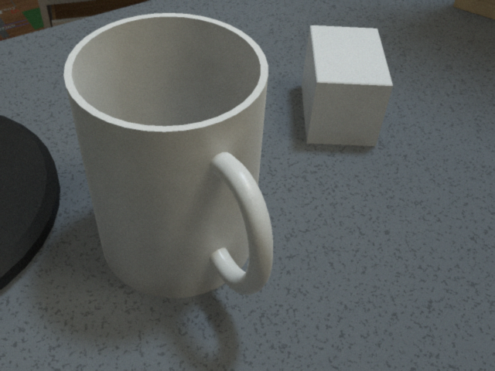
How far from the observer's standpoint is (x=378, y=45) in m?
0.366

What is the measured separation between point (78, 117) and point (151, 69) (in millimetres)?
68

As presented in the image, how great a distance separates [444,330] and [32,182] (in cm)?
23.0

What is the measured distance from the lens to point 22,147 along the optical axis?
332 millimetres

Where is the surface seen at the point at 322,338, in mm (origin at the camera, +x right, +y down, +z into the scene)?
(37, 74, 276)

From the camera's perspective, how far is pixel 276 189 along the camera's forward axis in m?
0.343

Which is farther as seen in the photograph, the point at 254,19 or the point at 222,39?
the point at 254,19

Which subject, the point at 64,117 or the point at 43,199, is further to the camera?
the point at 64,117

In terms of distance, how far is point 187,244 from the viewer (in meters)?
0.257

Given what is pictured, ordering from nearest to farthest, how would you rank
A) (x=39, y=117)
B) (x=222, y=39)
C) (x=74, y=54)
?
(x=74, y=54)
(x=222, y=39)
(x=39, y=117)

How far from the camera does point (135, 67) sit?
0.276 metres

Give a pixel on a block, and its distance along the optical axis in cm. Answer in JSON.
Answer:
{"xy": [344, 86], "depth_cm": 33.9}

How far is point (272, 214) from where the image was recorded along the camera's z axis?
32.9 centimetres

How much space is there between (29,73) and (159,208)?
0.228 metres

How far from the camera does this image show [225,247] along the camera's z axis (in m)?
0.273

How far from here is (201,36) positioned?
268 millimetres

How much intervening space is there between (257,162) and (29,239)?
0.125 meters

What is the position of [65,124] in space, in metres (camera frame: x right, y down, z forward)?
(-0.120, -0.040, 0.375)
